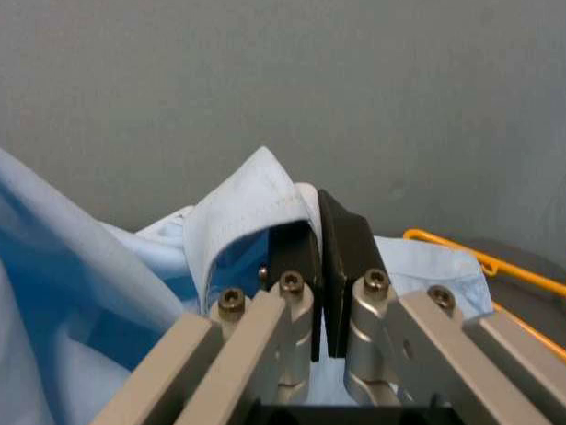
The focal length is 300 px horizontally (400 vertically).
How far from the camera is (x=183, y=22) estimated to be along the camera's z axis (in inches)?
13.55

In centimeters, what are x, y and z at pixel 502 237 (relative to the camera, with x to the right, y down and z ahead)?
(42.2, 3.7, 56.7)

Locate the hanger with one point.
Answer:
(492, 267)

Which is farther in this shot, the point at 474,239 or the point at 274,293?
the point at 474,239

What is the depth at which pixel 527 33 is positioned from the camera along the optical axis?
0.419 m

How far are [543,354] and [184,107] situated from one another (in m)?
0.386

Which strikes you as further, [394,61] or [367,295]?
[394,61]

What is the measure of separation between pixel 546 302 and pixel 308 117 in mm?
369

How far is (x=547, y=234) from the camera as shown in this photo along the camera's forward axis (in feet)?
1.842

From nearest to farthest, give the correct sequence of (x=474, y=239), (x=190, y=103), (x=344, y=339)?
(x=344, y=339) < (x=190, y=103) < (x=474, y=239)

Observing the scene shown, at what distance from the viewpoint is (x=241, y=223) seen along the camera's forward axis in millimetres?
123

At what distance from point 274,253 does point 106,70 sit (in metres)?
0.346

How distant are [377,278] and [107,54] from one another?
37.5cm

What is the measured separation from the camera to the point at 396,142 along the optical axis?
45.1 centimetres

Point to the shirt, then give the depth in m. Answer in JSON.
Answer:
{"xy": [249, 206], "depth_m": 0.124}

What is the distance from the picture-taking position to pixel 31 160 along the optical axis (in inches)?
14.68

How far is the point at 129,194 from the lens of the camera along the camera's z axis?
0.413 metres

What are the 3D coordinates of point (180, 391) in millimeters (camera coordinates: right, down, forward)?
(-22, 30, 65)

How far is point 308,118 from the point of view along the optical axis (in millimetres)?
414
